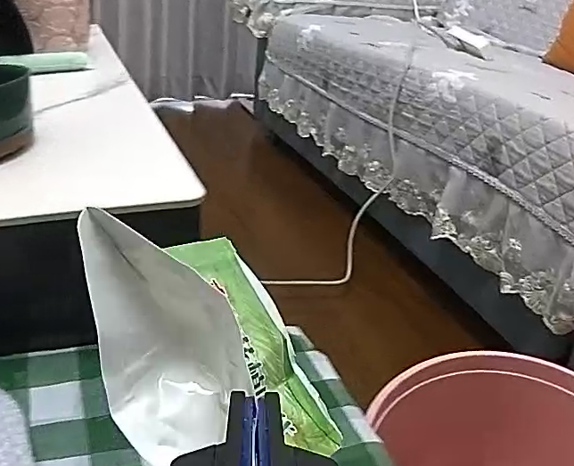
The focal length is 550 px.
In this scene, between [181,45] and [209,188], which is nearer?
[209,188]

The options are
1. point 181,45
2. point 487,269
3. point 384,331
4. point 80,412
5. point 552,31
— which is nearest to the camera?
point 80,412

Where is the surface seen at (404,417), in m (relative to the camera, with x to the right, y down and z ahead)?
(0.091, 0.140, 0.399)

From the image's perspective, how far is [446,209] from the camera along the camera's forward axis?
2.909 feet

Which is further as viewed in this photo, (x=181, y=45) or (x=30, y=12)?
(x=181, y=45)

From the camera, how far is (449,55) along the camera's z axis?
111.4 cm

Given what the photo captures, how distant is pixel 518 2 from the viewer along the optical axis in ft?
4.884

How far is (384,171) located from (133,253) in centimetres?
97.3

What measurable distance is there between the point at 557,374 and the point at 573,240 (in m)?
0.306

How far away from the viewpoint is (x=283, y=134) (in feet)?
5.290

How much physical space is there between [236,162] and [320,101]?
366 mm

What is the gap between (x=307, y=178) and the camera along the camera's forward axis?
1.508 metres

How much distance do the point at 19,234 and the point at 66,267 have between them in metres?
0.036

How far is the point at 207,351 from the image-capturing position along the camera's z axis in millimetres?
144

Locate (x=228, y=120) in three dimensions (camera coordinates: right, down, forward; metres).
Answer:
(-0.212, -0.416, 1.992)

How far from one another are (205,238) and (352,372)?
478mm

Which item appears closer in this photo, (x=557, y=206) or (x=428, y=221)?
(x=557, y=206)

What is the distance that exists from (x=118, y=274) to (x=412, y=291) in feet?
3.018

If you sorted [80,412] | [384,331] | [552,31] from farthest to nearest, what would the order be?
[552,31], [384,331], [80,412]

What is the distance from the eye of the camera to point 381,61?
3.468ft

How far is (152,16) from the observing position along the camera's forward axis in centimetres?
202.8

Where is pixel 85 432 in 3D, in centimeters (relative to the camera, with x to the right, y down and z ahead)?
(-11.1, 11.0, 27.5)

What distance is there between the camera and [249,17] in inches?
66.66
